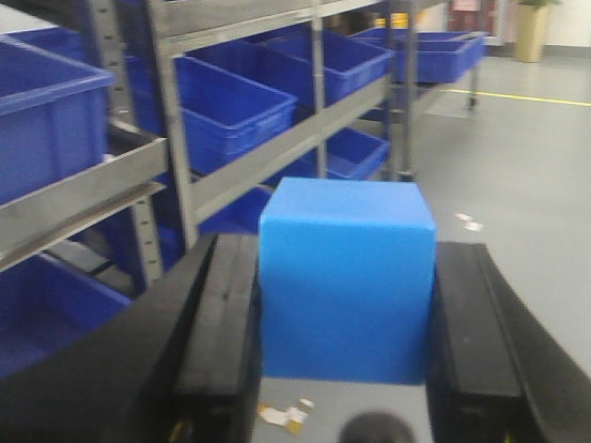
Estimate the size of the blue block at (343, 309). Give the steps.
True span ≈ 4.2 cm
Opposite edges: (340, 380), (350, 181)
Span in the image = √((350 − 340)² + (380 − 181)²) = 199 px
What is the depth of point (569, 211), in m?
2.218
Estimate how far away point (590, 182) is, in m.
2.463
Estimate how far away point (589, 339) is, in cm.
153.2
